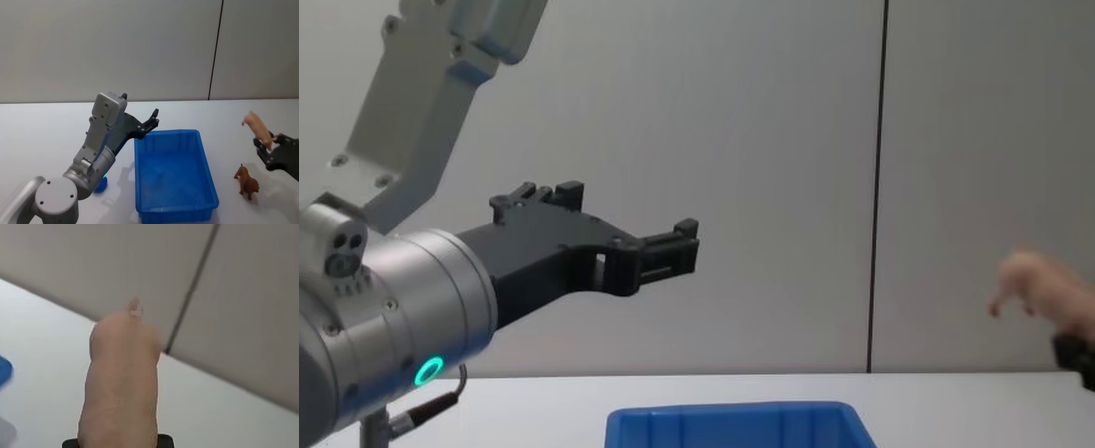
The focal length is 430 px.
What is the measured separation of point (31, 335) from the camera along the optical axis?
49.1 cm

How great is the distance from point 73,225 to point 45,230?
0.04 metres

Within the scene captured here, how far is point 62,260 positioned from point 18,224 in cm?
7.7

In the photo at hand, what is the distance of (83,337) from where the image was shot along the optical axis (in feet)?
1.70

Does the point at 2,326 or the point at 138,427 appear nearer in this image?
the point at 138,427

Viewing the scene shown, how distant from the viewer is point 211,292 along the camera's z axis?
19.81 inches

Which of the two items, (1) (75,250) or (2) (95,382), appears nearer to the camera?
(2) (95,382)

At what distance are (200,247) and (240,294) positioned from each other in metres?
0.07

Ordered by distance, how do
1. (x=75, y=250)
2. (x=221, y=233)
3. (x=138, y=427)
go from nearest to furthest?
(x=138, y=427) → (x=221, y=233) → (x=75, y=250)

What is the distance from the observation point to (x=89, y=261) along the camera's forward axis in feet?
1.77

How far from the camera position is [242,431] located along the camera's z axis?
18.12 inches

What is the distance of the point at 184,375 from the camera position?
515 mm

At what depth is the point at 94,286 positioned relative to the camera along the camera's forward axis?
0.55 metres

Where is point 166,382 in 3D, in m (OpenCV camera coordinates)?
(0.019, 0.053, 0.492)

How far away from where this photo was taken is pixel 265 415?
0.50 m

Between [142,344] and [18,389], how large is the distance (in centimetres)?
27.3

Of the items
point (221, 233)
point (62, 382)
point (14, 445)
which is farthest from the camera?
point (221, 233)

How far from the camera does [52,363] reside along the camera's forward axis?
0.46m

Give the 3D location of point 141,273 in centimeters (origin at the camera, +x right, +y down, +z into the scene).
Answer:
(-1.0, -7.6, 52.2)

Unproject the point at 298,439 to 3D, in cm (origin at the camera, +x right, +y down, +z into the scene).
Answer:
(15.9, 11.2, 47.7)

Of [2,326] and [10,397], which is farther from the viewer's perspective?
[2,326]

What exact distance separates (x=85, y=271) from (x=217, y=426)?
9.92 inches

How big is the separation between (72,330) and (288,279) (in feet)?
0.83
